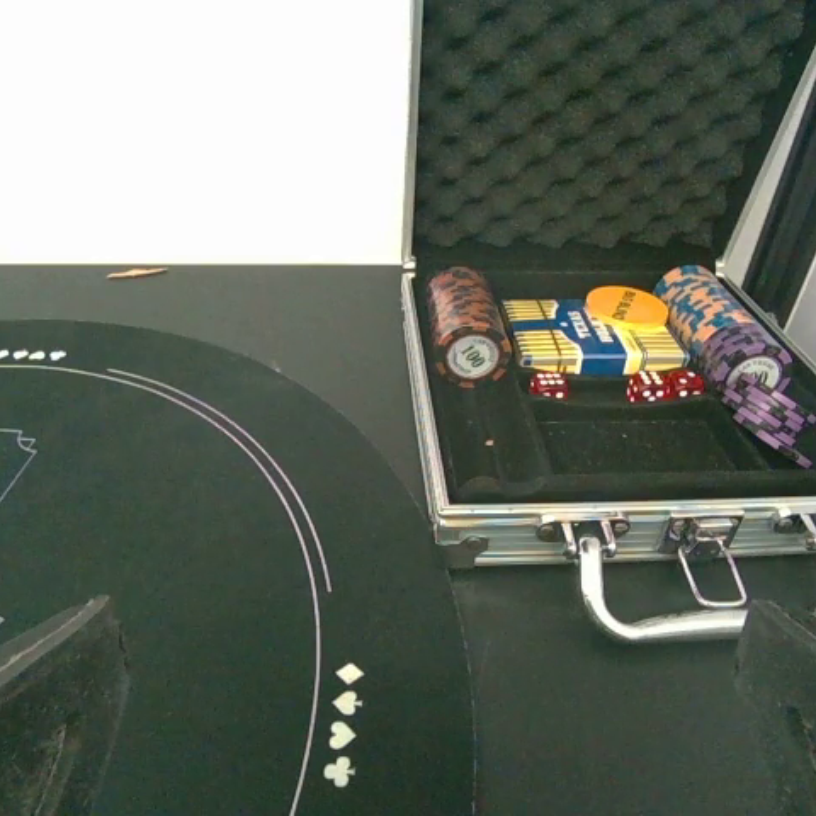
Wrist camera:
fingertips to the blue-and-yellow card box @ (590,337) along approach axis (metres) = 0.272
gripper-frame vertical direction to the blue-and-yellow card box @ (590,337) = down
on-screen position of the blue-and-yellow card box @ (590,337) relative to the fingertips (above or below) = above
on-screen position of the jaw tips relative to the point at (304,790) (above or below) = above
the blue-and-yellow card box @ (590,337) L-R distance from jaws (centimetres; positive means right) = 8.9
